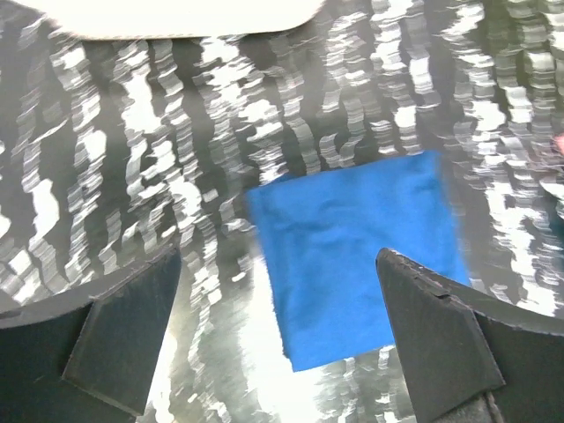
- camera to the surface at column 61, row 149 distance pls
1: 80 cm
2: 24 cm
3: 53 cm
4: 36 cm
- 4: 36 cm
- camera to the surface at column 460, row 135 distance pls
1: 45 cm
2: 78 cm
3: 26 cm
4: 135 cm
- 1: 45 cm
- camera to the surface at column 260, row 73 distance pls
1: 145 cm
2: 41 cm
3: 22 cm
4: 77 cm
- 2: 41 cm
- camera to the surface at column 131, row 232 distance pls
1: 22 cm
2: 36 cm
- 2: 36 cm
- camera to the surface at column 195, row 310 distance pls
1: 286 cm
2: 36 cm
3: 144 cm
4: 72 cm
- 2: 36 cm
